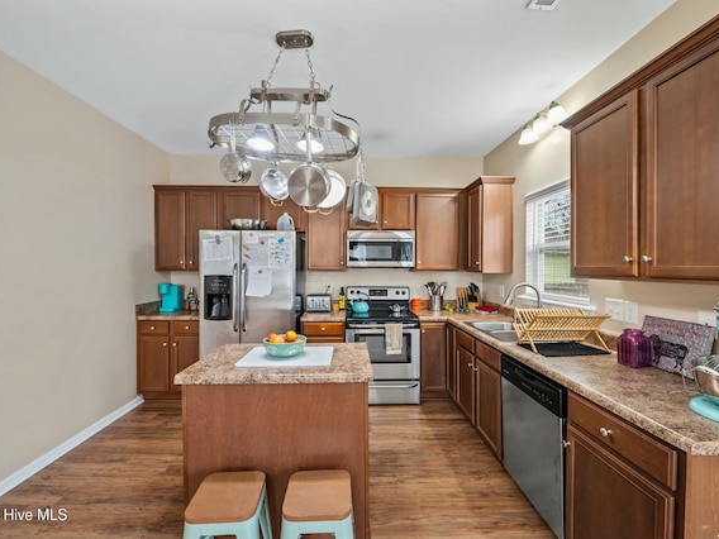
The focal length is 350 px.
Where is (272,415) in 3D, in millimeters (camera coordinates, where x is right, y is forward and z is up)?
(-413, 1684, -696)

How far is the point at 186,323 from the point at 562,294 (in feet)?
11.5

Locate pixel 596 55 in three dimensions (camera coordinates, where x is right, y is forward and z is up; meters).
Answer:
(1.50, 2.25, 1.36)

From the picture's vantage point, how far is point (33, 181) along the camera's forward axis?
8.05 ft

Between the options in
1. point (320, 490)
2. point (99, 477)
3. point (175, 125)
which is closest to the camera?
point (320, 490)

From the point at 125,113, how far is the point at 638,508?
417cm

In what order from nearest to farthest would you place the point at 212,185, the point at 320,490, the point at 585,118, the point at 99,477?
the point at 320,490, the point at 585,118, the point at 99,477, the point at 212,185

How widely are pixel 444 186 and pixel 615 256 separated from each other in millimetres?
2775

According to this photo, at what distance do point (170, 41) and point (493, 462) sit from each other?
11.4ft

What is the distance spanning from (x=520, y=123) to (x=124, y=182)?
3810 mm

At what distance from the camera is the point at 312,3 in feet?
5.92

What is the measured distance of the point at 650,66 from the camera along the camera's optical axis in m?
1.52

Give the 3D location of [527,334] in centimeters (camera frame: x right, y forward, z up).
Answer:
(103, 217, -40)

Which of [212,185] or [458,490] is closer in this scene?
[458,490]

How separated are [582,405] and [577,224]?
1.03 metres

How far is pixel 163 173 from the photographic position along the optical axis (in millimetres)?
4117

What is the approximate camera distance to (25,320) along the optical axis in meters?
2.40

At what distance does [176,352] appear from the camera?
3.63m

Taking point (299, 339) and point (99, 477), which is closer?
point (299, 339)

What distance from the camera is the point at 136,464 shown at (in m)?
2.53

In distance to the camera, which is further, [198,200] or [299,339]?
[198,200]

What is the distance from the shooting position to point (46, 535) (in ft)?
6.16

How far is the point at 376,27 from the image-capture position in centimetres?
198
